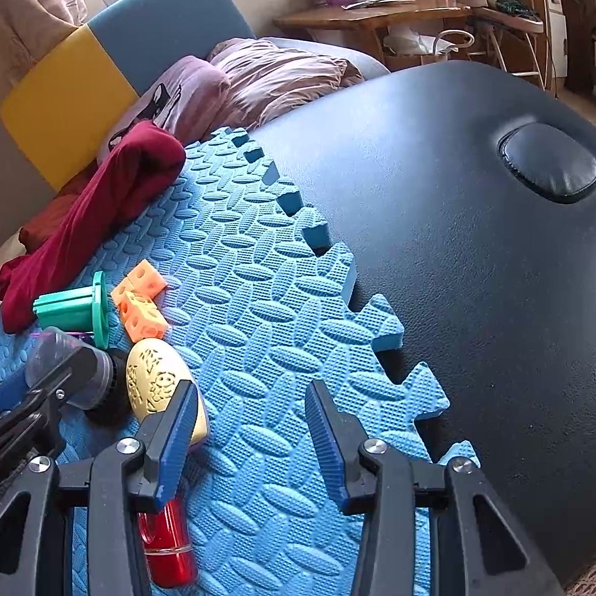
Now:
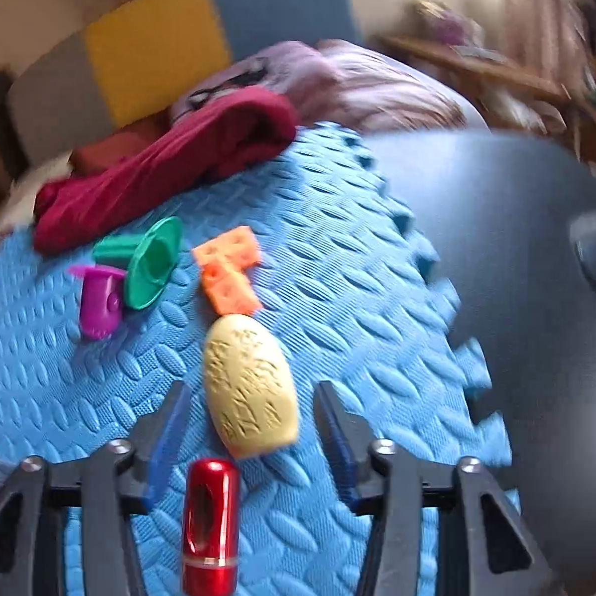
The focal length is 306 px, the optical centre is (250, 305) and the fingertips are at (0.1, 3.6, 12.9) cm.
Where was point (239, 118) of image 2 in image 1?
[126, 162]
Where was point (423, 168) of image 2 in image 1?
[312, 138]
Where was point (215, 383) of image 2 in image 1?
[133, 400]
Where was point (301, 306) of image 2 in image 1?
[204, 314]
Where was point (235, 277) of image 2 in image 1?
[139, 307]
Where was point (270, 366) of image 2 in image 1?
[170, 375]
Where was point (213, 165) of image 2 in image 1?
[118, 211]
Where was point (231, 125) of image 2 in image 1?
[121, 171]
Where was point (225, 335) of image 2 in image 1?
[134, 359]
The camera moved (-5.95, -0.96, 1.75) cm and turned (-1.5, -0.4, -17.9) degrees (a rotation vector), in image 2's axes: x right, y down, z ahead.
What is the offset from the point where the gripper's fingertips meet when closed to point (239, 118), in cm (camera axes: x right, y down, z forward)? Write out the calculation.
Same point in image 1: (126, 162)
Lens distortion: too large to triangulate
Depth: about 22.5 cm
Right of the camera: about -1.0 cm
Down from the camera: about -15.9 cm
From the fingertips = (right, down, depth) - fingertips = (-1.0, -15.9, 22.5) - (0.1, 3.6, 12.9) = (-1.1, -19.5, 9.6) cm
Would the fingertips close on that exact spot? no
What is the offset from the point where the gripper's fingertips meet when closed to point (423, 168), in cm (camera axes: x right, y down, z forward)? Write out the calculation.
Same point in image 1: (312, 138)
Lens distortion: too large to triangulate
Depth: about 24.3 cm
Right of the camera: about 16.9 cm
Down from the camera: about -13.5 cm
From the fingertips = (right, down, depth) - fingertips = (16.9, -13.5, 24.3) - (0.1, 3.6, 12.9) = (16.8, -17.1, 11.4) cm
Would the fingertips close on that exact spot? no
